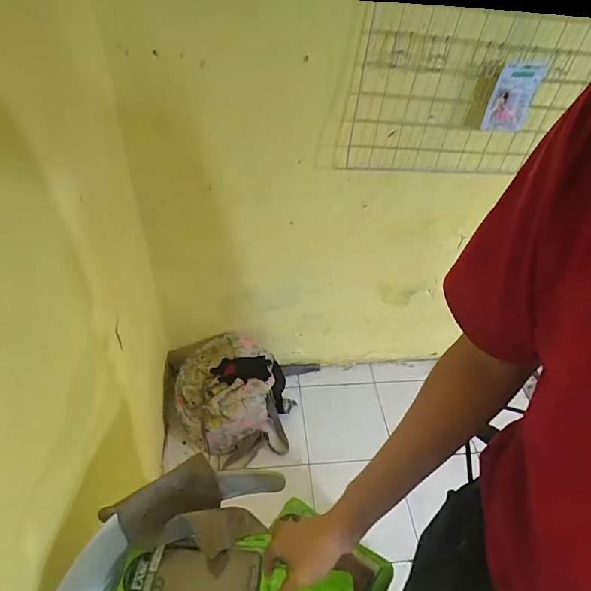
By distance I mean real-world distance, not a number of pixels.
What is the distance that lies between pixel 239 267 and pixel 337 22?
0.650 meters

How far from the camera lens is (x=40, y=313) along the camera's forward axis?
71.6 cm

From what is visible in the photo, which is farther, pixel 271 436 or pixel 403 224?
pixel 271 436

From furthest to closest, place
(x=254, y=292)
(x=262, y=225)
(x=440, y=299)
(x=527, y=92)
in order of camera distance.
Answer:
(x=440, y=299) > (x=254, y=292) > (x=262, y=225) > (x=527, y=92)

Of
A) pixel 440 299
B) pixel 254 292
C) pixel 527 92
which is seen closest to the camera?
pixel 527 92

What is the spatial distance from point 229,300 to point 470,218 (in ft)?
2.422

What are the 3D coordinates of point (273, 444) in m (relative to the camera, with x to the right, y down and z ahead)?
(-0.073, 0.490, 1.380)

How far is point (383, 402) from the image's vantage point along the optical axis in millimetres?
1548

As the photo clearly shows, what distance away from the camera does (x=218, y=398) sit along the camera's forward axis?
126.0cm

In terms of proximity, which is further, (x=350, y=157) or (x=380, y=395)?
(x=380, y=395)

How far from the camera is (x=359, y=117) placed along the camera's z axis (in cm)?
94.3

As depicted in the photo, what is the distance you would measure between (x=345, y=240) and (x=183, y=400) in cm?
71.5

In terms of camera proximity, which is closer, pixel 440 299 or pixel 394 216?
pixel 394 216

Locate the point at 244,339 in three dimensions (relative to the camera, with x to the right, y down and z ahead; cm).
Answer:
(-16.6, 14.4, 137.4)

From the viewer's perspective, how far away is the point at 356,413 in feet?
4.955

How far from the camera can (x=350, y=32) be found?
2.867 feet

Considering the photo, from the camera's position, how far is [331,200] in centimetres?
112.8

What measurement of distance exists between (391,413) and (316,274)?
2.016 ft

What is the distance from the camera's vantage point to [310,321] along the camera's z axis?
1.434 metres

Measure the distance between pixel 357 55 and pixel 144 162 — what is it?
503mm

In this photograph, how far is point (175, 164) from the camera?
3.042 feet

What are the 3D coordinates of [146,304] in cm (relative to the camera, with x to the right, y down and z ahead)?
(-47.5, 2.8, 134.5)

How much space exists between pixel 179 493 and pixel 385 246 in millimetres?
896
